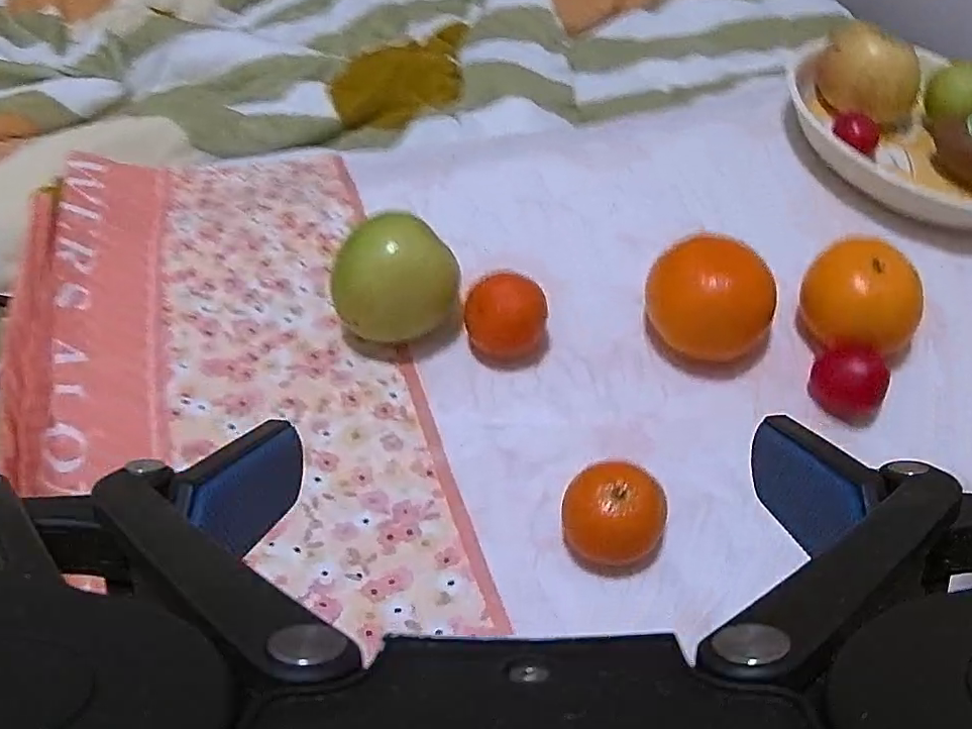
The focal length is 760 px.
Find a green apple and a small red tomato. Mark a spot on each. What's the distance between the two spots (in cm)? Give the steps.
Green apple: pixel (396, 279), depth ≈ 30.2 cm
Small red tomato: pixel (850, 380), depth ≈ 29.3 cm
Offset across the image ≈ 19.3 cm
Depth offset = 30.2 − 29.3 = 0.9 cm
Straight-line distance = √(offset across the image² + depth offset²) = √(19.3² + 0.9²) = 19.3 cm
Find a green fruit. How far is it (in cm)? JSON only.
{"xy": [957, 92], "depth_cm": 43.9}
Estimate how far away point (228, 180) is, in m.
0.43
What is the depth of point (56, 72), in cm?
78.5
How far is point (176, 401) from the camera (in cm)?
29.4
